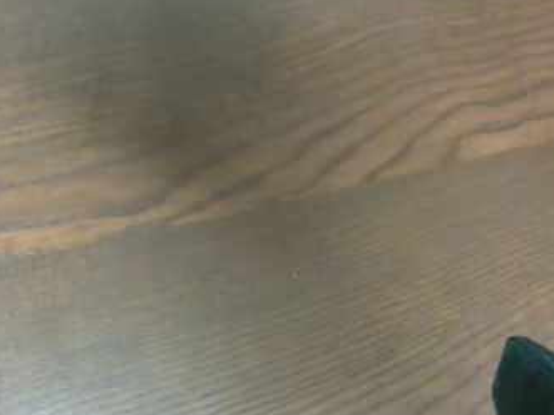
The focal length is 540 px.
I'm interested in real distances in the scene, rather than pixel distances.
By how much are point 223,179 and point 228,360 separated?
0.119 metres

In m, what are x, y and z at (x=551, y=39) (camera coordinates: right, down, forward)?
(0.234, -0.144, 0.477)

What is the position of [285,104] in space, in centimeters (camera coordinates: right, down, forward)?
(0.5, -7.6, 39.8)

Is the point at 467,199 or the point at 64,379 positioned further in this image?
the point at 467,199

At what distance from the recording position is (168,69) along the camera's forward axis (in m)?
0.381

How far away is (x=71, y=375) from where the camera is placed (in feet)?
1.050

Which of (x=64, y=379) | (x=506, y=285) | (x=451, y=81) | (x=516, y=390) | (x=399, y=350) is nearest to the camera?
(x=516, y=390)

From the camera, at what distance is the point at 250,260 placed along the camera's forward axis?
36.5cm

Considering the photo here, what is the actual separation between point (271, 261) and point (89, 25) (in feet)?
0.695

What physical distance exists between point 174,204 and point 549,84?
0.327 m

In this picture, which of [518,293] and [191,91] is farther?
[518,293]

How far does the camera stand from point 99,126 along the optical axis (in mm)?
359

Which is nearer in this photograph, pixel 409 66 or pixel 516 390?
pixel 516 390

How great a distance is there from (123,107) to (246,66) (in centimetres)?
9.7

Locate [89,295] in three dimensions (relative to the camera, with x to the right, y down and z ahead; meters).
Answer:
(-0.117, 0.055, 0.333)

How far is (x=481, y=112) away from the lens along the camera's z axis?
1.444 ft

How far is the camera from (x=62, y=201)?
34.1 centimetres

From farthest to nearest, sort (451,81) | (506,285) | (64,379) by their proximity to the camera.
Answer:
1. (451,81)
2. (506,285)
3. (64,379)

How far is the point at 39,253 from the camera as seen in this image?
0.331 meters

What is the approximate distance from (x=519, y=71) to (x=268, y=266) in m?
0.272

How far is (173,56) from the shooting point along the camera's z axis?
384 millimetres

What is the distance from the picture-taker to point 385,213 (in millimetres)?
398

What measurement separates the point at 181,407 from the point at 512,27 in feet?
1.314
